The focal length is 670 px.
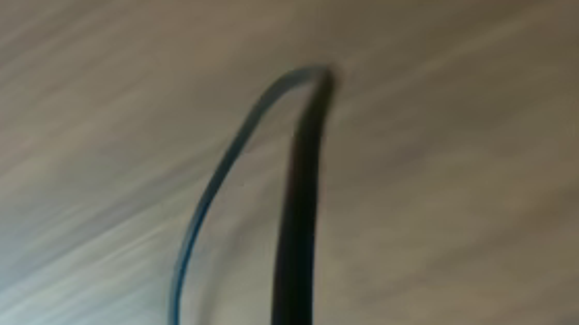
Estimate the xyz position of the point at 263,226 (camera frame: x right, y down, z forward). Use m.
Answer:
(-0.014, 0.034, 0.351)

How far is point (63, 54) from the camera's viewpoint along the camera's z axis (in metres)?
0.416

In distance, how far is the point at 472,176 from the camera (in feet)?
1.059

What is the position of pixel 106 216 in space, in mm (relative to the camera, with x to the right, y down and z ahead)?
(-105, 31, 383)

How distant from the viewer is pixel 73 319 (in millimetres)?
376

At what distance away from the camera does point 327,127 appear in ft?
1.152

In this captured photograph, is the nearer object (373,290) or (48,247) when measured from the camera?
(373,290)

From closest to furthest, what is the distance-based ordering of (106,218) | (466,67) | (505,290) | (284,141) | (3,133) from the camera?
(505,290), (466,67), (284,141), (106,218), (3,133)

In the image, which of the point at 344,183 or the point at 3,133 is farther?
the point at 3,133

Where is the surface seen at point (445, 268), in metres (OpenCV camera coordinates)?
(0.075, 0.051, 0.317)

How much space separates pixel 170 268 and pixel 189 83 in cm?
10.3

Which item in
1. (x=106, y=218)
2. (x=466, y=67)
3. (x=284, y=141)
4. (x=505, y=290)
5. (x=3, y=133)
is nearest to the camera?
(x=505, y=290)

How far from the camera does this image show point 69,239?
0.388m

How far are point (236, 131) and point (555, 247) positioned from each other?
172 millimetres

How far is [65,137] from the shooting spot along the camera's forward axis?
40.3cm

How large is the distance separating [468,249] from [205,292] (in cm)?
13.8

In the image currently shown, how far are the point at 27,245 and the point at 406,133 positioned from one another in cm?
23.1

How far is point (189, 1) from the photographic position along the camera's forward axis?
39.5cm

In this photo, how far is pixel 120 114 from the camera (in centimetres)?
39.4

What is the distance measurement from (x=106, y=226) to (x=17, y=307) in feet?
0.247

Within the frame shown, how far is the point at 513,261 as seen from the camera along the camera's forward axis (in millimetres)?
308

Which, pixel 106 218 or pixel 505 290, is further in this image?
pixel 106 218

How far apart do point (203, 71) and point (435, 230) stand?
6.15 inches
